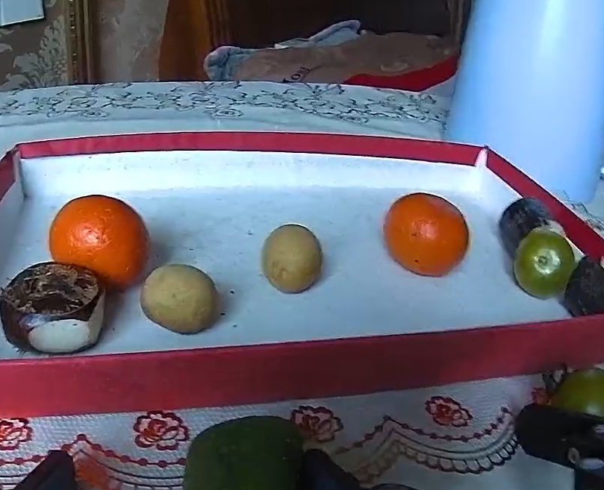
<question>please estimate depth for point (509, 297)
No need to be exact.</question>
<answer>Approx. 28 cm</answer>
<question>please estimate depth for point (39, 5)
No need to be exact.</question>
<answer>Approx. 86 cm</answer>
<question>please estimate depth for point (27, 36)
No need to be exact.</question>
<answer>Approx. 87 cm</answer>
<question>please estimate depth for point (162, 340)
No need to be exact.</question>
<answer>Approx. 21 cm</answer>
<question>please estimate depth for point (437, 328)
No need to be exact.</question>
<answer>Approx. 24 cm</answer>
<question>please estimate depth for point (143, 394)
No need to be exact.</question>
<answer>Approx. 17 cm</answer>
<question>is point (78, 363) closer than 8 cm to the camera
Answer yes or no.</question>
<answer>No</answer>
